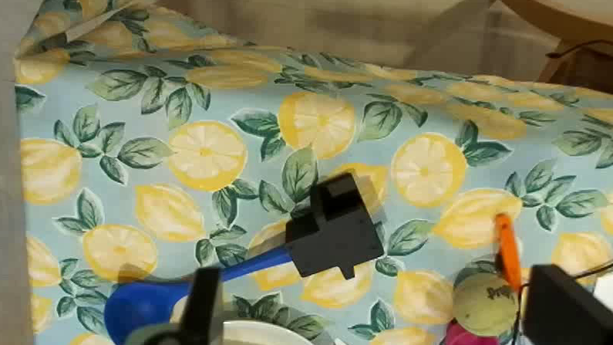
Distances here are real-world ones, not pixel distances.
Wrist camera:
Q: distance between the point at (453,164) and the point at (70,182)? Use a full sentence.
As the crow flies, the point at (453,164) to the point at (70,182) is 38.6 cm.

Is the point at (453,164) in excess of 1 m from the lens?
no

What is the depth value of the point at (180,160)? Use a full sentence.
From where the picture was taken, the point at (180,160) is about 55.9 cm away.

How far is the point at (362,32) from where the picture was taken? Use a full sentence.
Measured from the camera, the point at (362,32) is 129.9 cm away.

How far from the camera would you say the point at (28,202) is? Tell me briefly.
The point at (28,202) sits 56.5 cm from the camera.

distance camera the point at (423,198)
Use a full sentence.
The camera sees the point at (423,198) at a depth of 59.6 cm.

